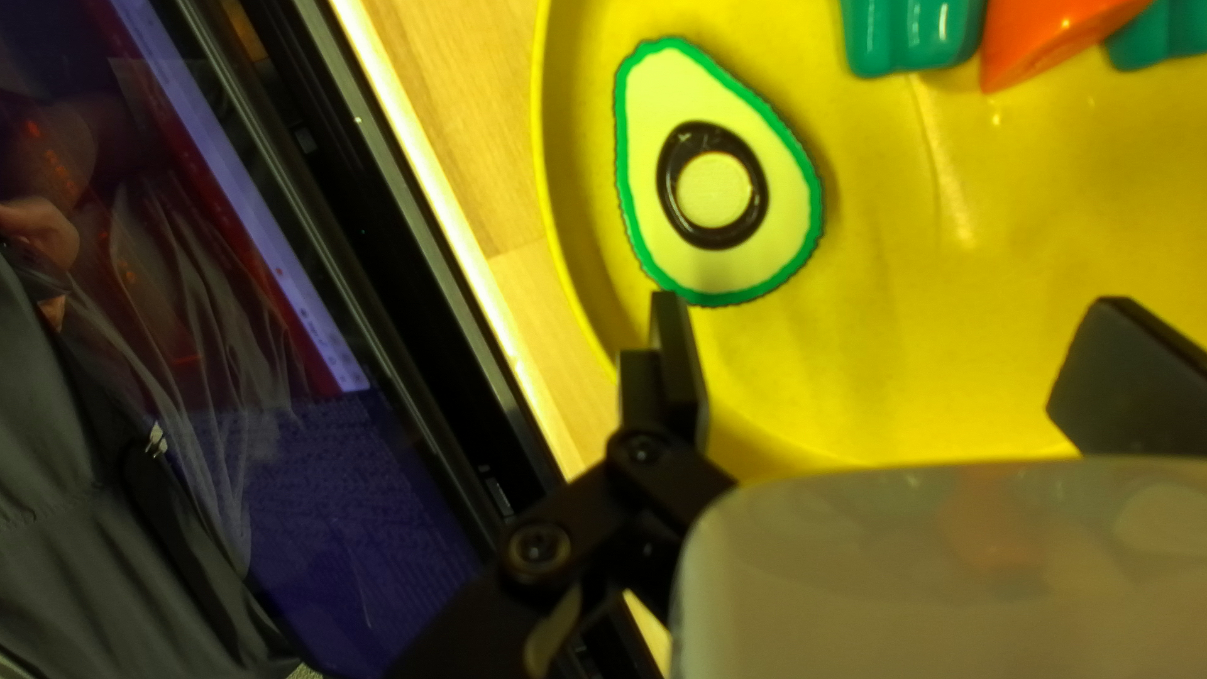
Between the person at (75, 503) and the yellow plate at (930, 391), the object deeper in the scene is the person.
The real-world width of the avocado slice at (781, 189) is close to 5 cm.
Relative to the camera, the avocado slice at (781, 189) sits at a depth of 17 cm.
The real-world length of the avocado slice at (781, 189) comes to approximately 7 cm.
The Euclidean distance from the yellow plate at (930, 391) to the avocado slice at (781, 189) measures 9 cm.
